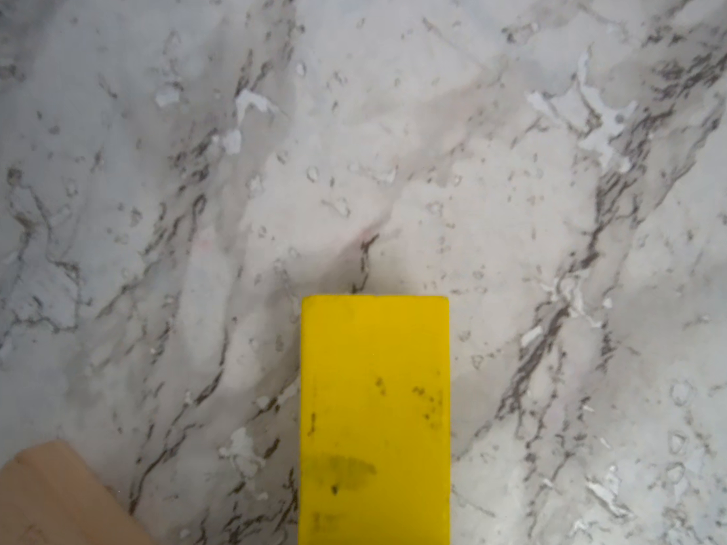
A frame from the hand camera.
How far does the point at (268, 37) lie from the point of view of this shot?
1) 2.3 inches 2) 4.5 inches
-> 2
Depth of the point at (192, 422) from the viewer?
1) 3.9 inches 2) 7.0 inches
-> 1
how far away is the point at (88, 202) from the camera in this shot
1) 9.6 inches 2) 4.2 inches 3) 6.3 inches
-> 2
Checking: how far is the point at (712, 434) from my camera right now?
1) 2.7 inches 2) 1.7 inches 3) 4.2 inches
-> 3
